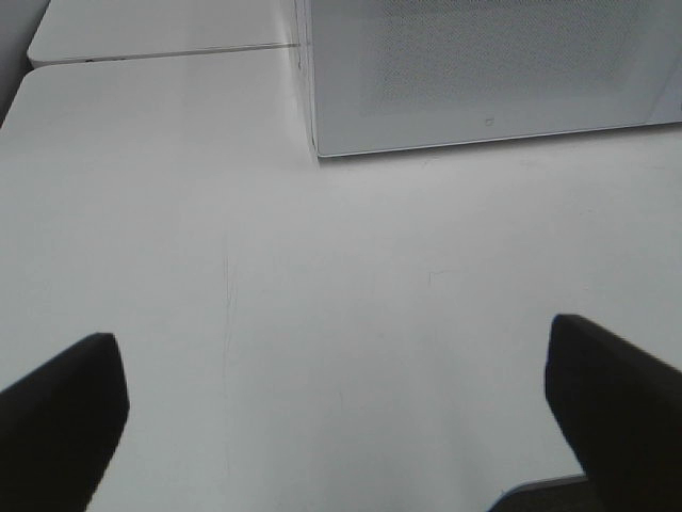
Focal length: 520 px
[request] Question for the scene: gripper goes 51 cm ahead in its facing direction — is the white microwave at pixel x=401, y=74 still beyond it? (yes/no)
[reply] no
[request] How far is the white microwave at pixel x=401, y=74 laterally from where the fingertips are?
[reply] right 6 cm
